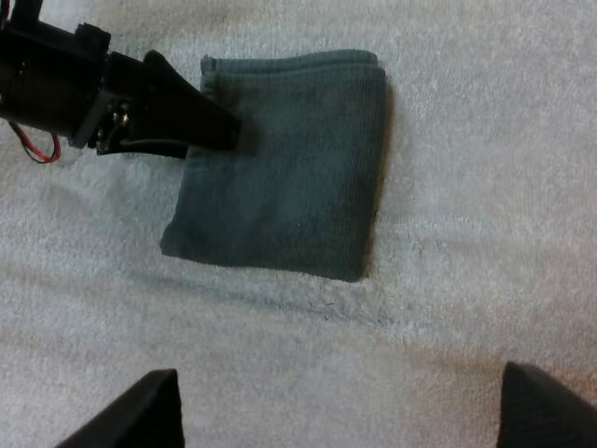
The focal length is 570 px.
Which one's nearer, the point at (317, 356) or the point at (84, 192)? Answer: The nearer one is the point at (317, 356).
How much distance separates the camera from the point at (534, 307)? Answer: It's about 0.355 m away.
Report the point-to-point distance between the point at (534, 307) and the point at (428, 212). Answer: It comes to 0.089 m.
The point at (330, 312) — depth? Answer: 0.387 m from the camera.
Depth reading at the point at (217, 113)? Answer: I'd say 0.381 m.
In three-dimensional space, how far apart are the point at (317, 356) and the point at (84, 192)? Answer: The distance is about 0.230 m.
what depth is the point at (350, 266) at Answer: Around 0.386 m.
